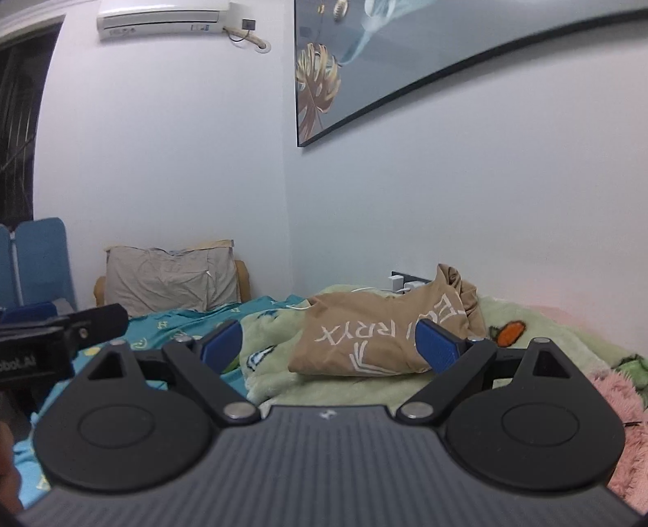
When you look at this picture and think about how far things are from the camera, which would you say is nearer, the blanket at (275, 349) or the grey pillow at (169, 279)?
the blanket
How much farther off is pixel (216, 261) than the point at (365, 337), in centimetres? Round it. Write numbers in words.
one hundred two centimetres
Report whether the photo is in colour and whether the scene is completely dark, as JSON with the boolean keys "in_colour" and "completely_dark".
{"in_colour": true, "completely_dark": false}
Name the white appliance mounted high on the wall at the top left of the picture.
An air conditioner
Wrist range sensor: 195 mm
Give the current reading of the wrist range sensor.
195 mm
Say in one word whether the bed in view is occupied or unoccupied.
Unoccupied
